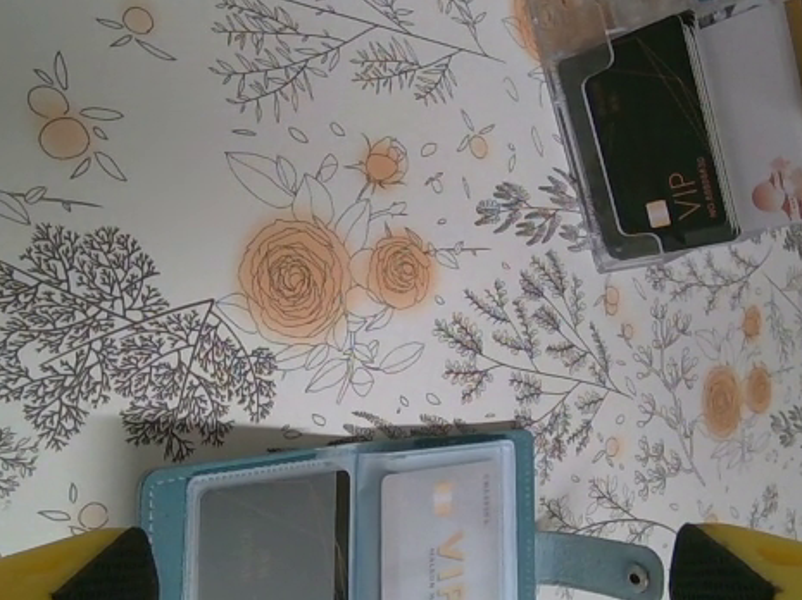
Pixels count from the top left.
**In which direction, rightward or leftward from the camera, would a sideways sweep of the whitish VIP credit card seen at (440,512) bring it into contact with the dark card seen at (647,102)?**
rightward

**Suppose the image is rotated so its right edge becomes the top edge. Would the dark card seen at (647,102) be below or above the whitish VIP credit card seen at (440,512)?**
above

